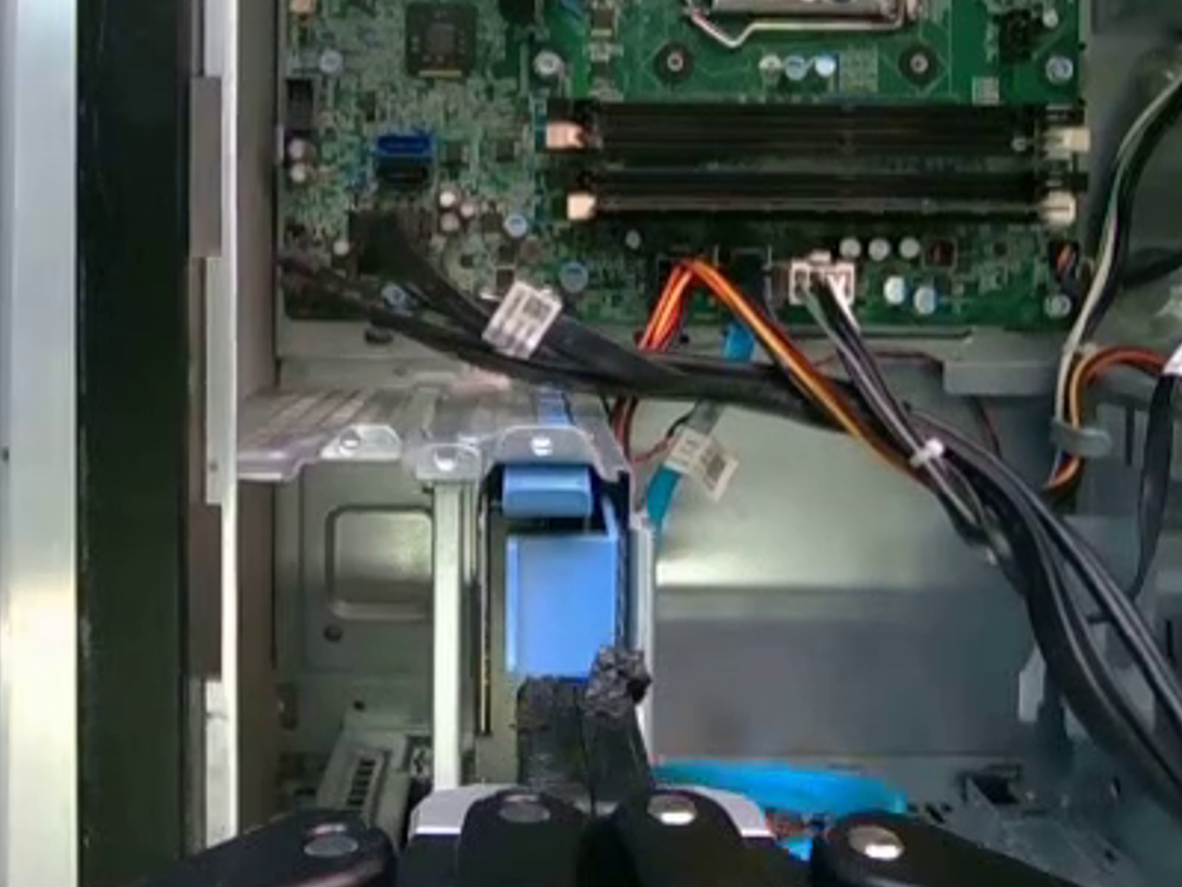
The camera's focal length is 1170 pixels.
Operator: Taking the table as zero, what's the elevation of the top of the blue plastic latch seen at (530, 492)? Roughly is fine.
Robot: 16 centimeters
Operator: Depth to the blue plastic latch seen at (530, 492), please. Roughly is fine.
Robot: 21 centimeters
